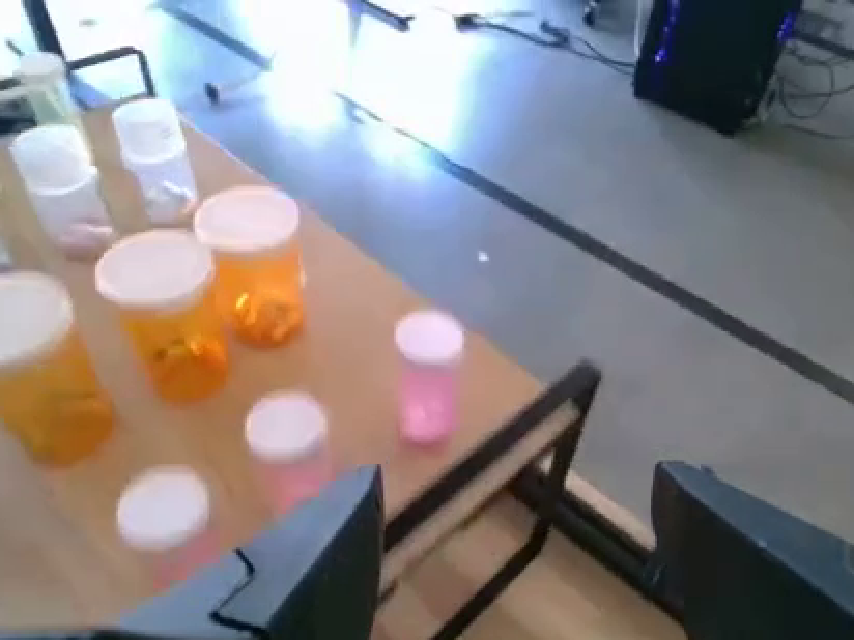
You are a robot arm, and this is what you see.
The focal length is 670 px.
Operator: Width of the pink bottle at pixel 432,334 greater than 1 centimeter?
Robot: yes
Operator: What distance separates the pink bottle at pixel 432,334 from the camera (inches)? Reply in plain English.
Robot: From where the picture was taken, the pink bottle at pixel 432,334 is about 10.6 inches away.
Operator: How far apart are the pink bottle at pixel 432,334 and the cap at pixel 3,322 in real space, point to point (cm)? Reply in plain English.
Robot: The vector from the pink bottle at pixel 432,334 to the cap at pixel 3,322 has a length of 15.7 centimeters.
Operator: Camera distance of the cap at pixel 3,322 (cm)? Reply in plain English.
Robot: From where the picture was taken, the cap at pixel 3,322 is about 24.2 centimeters away.
